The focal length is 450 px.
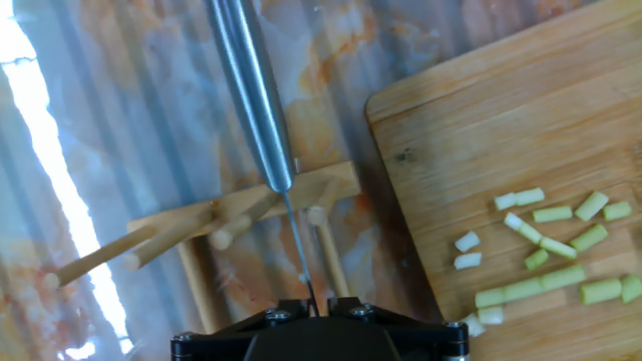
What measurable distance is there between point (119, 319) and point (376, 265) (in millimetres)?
194

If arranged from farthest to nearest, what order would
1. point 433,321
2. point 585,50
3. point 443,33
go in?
point 433,321 → point 443,33 → point 585,50

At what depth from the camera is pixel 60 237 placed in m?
0.33

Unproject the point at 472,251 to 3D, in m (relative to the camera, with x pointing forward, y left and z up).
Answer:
(0.274, -0.089, -0.039)

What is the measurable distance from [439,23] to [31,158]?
295 mm

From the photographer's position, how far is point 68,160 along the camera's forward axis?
0.32 meters

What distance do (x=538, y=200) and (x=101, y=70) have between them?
292 mm

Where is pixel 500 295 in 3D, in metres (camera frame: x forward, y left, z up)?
(0.269, -0.104, -0.064)

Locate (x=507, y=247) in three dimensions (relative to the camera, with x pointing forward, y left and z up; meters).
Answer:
(0.271, -0.108, -0.036)

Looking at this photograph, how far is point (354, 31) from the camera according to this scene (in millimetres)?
283

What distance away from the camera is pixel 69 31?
0.31 meters

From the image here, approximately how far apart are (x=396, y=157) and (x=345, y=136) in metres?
0.04

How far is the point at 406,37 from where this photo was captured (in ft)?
0.92

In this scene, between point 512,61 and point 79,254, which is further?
point 79,254

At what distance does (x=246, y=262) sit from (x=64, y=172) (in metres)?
0.14

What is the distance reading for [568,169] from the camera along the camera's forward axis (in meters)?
0.26

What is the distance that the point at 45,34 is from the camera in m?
0.31

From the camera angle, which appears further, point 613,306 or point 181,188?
point 181,188

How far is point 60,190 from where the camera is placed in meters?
0.33

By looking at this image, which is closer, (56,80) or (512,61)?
(512,61)

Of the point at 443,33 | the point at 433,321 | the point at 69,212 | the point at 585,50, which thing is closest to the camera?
the point at 585,50

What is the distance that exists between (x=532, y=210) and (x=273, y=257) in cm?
16.7

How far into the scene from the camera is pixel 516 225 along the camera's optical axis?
0.26 m
